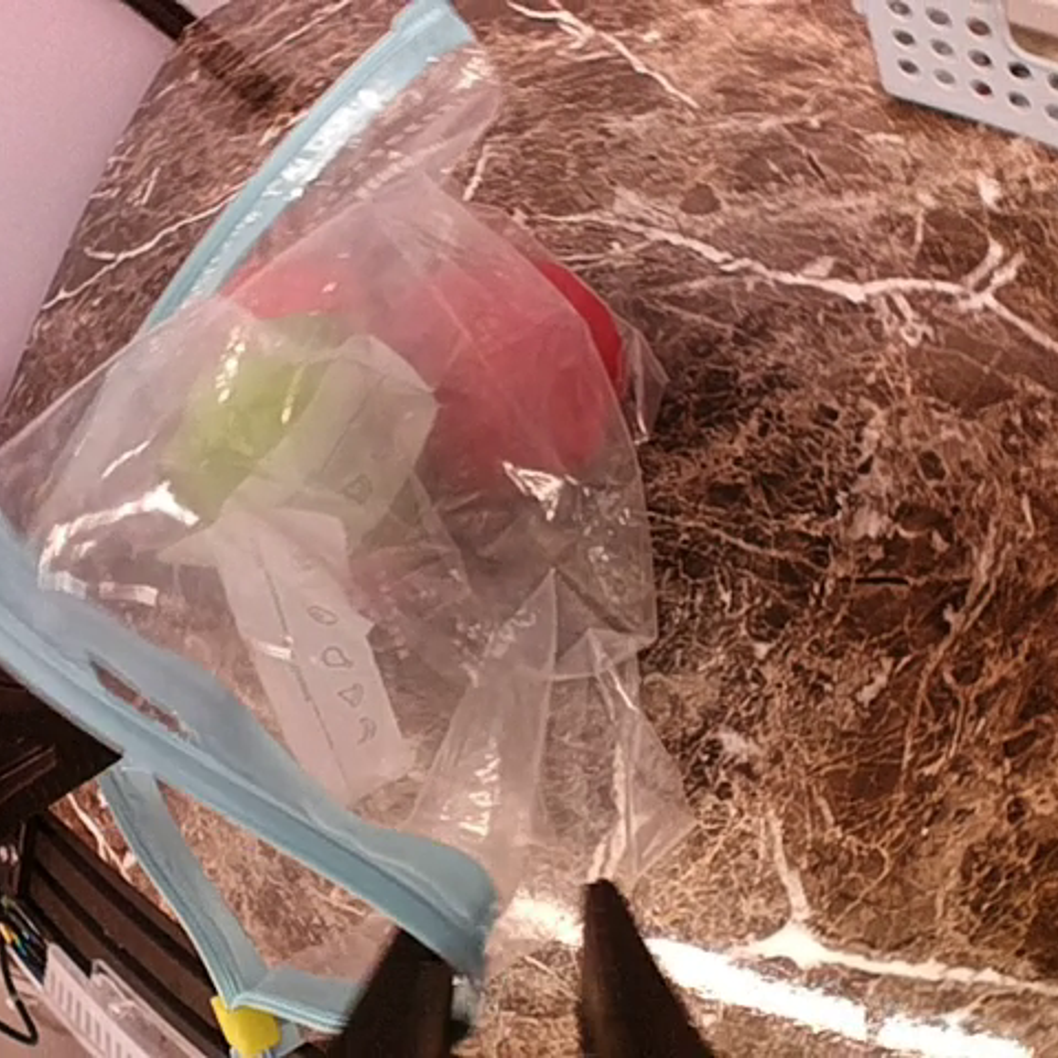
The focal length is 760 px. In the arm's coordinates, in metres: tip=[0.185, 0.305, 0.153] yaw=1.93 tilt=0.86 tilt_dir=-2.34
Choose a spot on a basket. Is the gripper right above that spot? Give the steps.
Basket: pixel (951, 56)
Where the gripper would land: (729, 824)
Gap right in the picture ~ 0.121 m
Gap up in the picture ~ 0.241 m
Picture right, in the arm's axes = (cos(yaw), sin(yaw)) = (cos(1.93), sin(1.93)) = (-0.352, 0.936)
Picture up, in the arm's axes = (-sin(yaw), cos(yaw)) = (-0.936, -0.352)
Move = gap right * picture right + gap up * picture up = 0.121 * (-0.352, 0.936) + 0.241 * (-0.936, -0.352) = (-0.268, 0.028) m
Goal = tip + move = (0.185, 0.305) + (-0.268, 0.028) = (-0.083, 0.333) m
Distance to move = sqrt((-0.268)**2 + 0.028**2) = 0.269 m
Lined up (within 0.02 m)? 0.269 >= 0.02, so no
